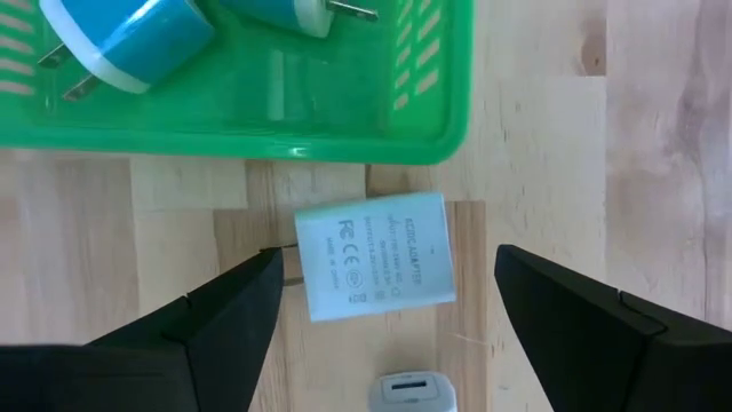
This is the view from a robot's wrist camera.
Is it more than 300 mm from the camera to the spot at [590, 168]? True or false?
False.
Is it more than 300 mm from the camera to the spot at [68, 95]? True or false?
False.
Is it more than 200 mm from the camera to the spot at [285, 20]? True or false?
False.
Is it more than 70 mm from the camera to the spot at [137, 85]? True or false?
True.
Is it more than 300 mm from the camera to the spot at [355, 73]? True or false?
False.
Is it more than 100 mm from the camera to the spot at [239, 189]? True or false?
True.
